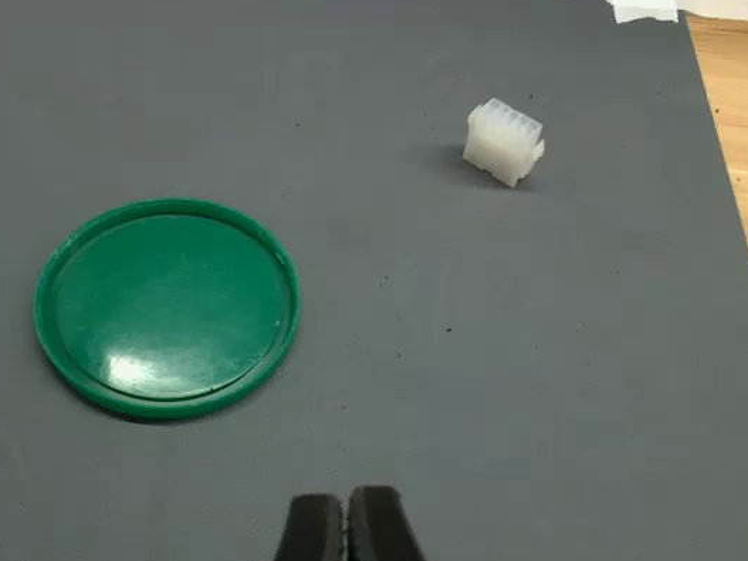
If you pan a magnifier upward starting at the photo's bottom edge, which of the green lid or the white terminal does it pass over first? the green lid
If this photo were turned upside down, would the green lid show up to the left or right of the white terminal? right
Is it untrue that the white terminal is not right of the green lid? yes
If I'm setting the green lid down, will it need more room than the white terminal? yes
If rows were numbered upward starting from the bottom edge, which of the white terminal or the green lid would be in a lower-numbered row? the green lid
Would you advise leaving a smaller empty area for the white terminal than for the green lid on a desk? yes
